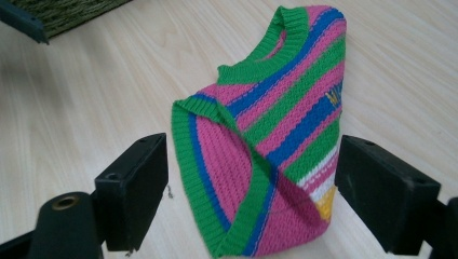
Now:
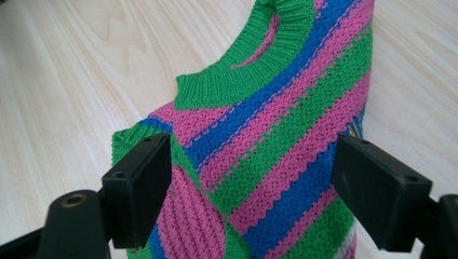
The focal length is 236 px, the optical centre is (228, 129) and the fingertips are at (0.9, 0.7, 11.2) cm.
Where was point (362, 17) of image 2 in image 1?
[337, 30]
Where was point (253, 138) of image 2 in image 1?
[270, 102]
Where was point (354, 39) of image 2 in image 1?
[333, 42]
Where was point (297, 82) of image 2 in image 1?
[299, 67]
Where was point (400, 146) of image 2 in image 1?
[367, 111]
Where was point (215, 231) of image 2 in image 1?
[244, 164]
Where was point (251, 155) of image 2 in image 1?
[269, 112]
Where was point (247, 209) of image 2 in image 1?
[268, 142]
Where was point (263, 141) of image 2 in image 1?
[278, 103]
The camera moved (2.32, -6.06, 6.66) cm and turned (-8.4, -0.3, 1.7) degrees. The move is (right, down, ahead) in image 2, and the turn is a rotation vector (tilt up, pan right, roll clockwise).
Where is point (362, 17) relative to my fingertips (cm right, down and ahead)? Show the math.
Match in image 1: (337, 30)
Lens distortion: small
With the camera's turn undone = (337, 30) rotated by (8.4, 0.3, -1.7) degrees = (343, -18)
Parallax in y = -18 - 17 = -35 px
Pixels from centre = -18 - 129 = -147 px
Depth = (focal length × move down - pixels from centre × move ahead) / parallax = (236 × (-6.06) - (-147) × 6.66) / (-35) = (-1430.16 - (-979.02)) / (-35) = -451.14 / (-35) = 12.9 cm
Right of the camera = (x - centre x) × depth / focal length = (362 - 228) × 12.9 / 236 = 7.3 cm
Down from the camera = (y - centre y) × depth / focal length = (17 - 129) × 12.9 / 236 = -6.1 cm
From the fingertips = (right, down, depth) - fingertips = (7.3, -6.1, 12.9) - (0.9, 0.7, 11.2) = (6.4, -6.8, 1.7) cm
Between the fingers? no
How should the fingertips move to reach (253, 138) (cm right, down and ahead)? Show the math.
Match in image 1: (270, 102)
Lens distortion: small
With the camera's turn undone = (270, 102) rotated by (8.4, 0.3, -1.7) degrees = (271, 65)
Parallax in y = 65 - 138 = -73 px
Pixels from centre = 65 - 129 = -64 px
Depth = (focal length × move down - pixels from centre × move ahead) / parallax = (236 × (-6.06) - (-64) × 6.66) / (-73) = (-1430.16 - (-426.24)) / (-73) = -1003.92 / (-73) = 13.8 cm
Right of the camera = (x - centre x) × depth / focal length = (253 - 228) × 13.8 / 236 = 1.5 cm
Down from the camera = (y - centre y) × depth / focal length = (138 - 129) × 13.8 / 236 = 0.5 cm
From the fingertips = (right, down, depth) - fingertips = (1.5, 0.5, 13.8) - (0.9, 0.7, 11.2) = (0.6, -0.2, 2.6) cm
Between the fingers? no
